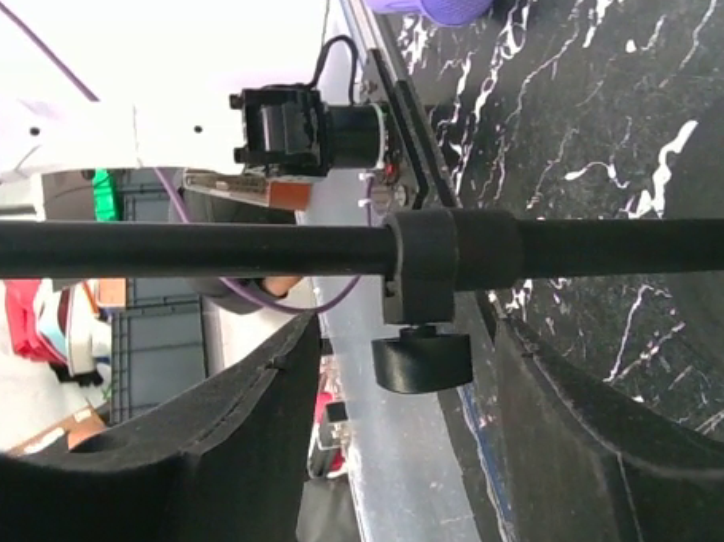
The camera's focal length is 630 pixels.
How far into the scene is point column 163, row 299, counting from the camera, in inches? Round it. 103 inches.
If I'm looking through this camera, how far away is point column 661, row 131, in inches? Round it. 10 inches.
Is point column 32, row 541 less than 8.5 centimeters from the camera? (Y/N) Y.
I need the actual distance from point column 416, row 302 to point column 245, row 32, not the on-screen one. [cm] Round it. 78 centimeters.
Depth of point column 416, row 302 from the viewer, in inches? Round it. 6 inches.
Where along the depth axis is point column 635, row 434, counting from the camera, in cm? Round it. 8 centimeters.
